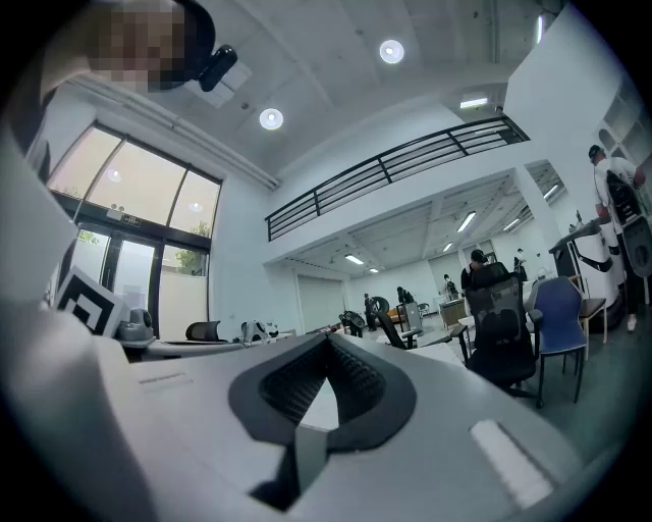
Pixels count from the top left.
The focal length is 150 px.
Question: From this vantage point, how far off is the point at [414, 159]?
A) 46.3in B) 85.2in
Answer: B

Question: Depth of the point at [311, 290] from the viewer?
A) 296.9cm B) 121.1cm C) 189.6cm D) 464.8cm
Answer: D

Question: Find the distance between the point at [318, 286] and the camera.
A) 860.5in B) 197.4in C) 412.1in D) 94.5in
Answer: B

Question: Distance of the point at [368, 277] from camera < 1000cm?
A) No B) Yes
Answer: B

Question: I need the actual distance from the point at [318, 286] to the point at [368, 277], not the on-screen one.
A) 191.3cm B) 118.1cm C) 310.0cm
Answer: A

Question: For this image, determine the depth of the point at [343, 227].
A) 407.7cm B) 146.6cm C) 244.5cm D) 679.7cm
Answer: C

